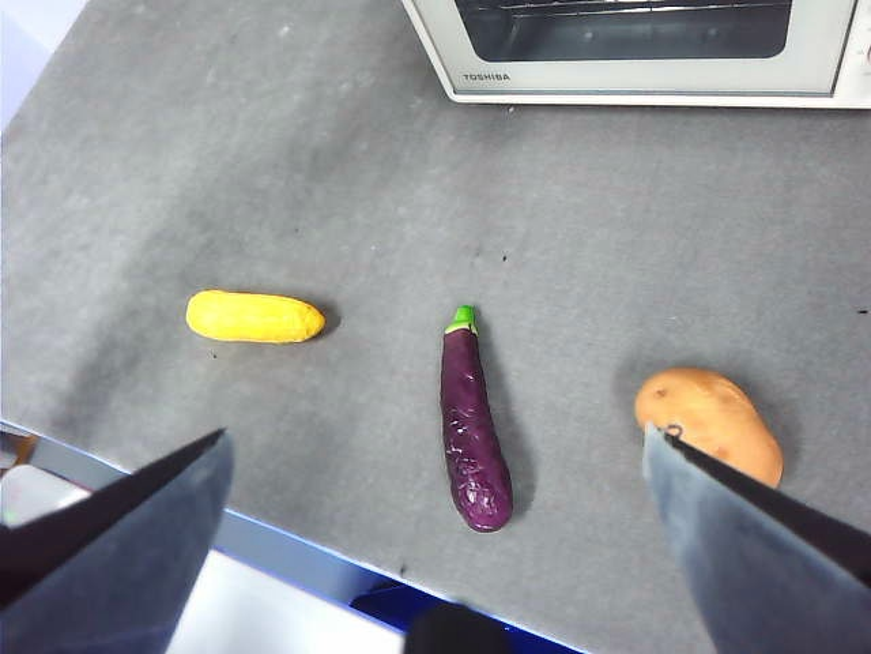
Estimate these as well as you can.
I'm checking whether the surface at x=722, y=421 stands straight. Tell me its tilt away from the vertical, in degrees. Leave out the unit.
83
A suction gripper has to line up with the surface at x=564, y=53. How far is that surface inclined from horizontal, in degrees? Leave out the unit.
87
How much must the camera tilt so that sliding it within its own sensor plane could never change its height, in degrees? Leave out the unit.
30
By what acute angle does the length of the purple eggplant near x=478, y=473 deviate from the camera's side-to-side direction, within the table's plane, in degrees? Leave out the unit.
79
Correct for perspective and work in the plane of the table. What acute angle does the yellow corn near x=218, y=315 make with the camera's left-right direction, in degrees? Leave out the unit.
10
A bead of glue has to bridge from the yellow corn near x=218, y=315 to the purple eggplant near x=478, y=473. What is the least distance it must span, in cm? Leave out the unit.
11.1
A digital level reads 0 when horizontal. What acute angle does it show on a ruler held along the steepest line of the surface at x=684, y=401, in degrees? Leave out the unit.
15
